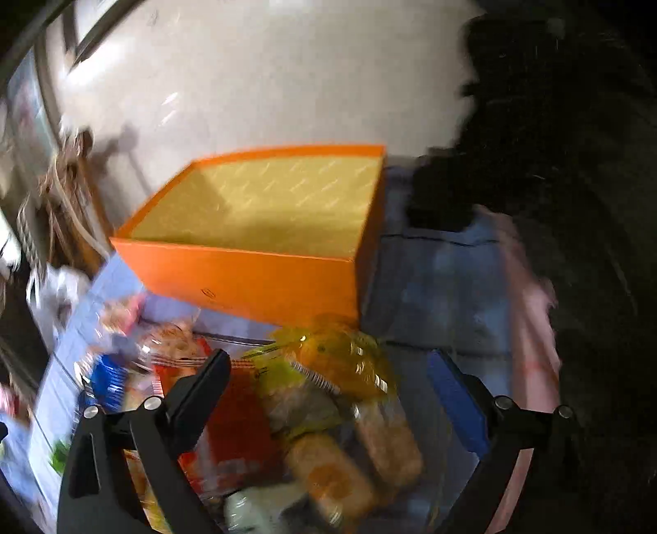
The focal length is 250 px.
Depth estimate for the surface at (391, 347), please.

232 mm

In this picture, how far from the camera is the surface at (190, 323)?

274 mm

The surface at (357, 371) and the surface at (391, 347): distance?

67 mm

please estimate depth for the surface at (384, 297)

272 mm

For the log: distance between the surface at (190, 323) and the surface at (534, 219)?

442 mm

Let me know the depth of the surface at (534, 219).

227 mm

